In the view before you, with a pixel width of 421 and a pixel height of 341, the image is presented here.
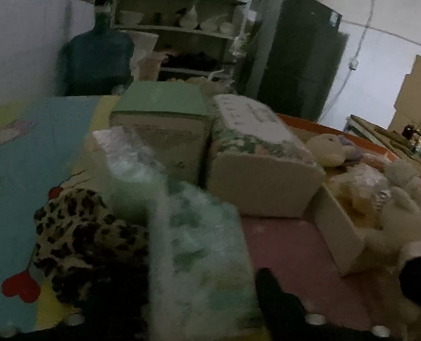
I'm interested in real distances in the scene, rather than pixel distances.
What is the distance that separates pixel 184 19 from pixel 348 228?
1.898m

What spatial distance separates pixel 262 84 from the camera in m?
1.796

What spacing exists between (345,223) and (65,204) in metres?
0.187

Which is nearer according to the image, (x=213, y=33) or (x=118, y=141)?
(x=118, y=141)

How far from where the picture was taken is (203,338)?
67mm

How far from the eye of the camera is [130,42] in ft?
2.604

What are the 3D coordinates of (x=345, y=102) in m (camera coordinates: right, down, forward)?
(1.179, -0.637, 1.803)

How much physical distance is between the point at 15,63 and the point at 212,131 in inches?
21.71

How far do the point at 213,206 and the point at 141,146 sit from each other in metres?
0.057

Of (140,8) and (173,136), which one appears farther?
(140,8)

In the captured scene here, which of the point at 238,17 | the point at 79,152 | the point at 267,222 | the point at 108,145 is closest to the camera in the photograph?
the point at 108,145

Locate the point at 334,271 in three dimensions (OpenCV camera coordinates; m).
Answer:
(0.094, 0.071, 0.149)

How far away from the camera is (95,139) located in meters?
0.126

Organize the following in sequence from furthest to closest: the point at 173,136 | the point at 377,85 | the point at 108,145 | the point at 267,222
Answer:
the point at 377,85 → the point at 267,222 → the point at 173,136 → the point at 108,145

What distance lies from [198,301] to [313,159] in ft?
0.428

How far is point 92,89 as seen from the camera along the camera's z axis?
2.590 feet

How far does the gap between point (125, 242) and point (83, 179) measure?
4.05 inches

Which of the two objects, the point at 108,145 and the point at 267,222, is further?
the point at 267,222

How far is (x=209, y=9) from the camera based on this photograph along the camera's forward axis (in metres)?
1.702

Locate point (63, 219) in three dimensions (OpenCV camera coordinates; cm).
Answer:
(-8.2, 2.5, 11.3)

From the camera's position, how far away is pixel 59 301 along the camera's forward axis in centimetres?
9.2

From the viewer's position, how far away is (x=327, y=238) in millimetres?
168

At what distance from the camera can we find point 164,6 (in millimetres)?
1617
